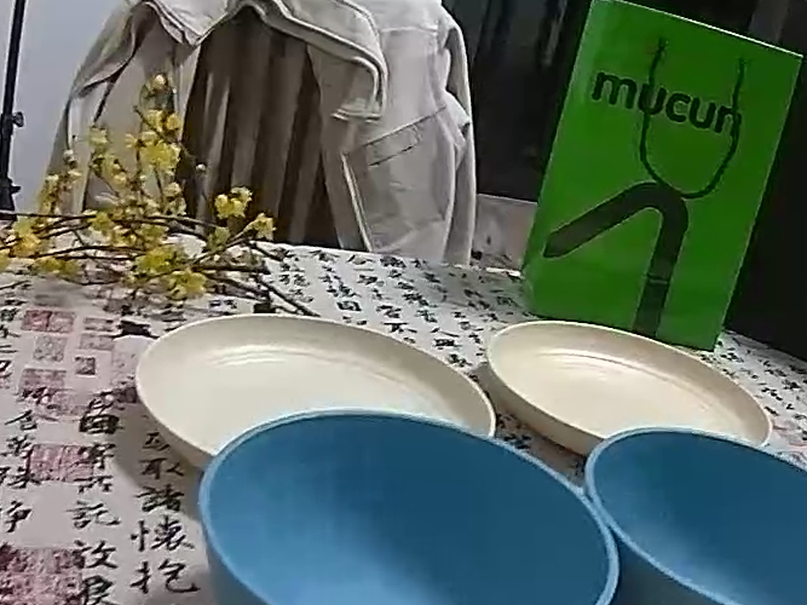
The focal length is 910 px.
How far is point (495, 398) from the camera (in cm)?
61.1
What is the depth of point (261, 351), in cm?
56.7
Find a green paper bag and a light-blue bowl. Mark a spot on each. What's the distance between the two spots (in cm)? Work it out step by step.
Green paper bag: at (676, 113), depth ≈ 71.3 cm
Light-blue bowl: at (401, 571), depth ≈ 38.8 cm
Difference in the image plane ≈ 36.6 cm
Depth difference = 71.3 - 38.8 = 32.5 cm
Straight-line distance = √(difference in the image plane² + depth difference²) = √(36.6² + 32.5²) = 48.9 cm
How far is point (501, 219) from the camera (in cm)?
371.7
